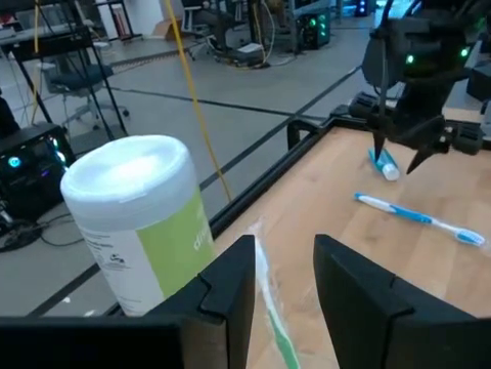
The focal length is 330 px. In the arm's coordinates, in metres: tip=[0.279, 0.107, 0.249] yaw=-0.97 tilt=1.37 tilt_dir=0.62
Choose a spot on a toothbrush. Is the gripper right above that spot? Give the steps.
Toothbrush: at (464, 235)
Spot straight below the gripper: below the image
Offset right in the image: about 0.241 m
Offset up in the image: about 0.248 m
Image right, in the arm's axes = (cos(yaw), sin(yaw)) = (cos(-0.97), sin(-0.97)) = (0.565, -0.825)
Image up, in the arm's axes = (-sin(yaw), cos(yaw)) = (0.825, 0.565)
Move = offset right * image right + offset up * image up = 0.241 * (0.565, -0.825) + 0.248 * (0.825, 0.565) = (0.341, -0.059) m
Goal = tip + move = (0.279, 0.107) + (0.341, -0.059) = (0.620, 0.048) m
Length of the move = sqrt(0.341^2 + (-0.059)^2) = 0.346 m
Lined up (within 0.02 m)? 0.346 >= 0.02, so no
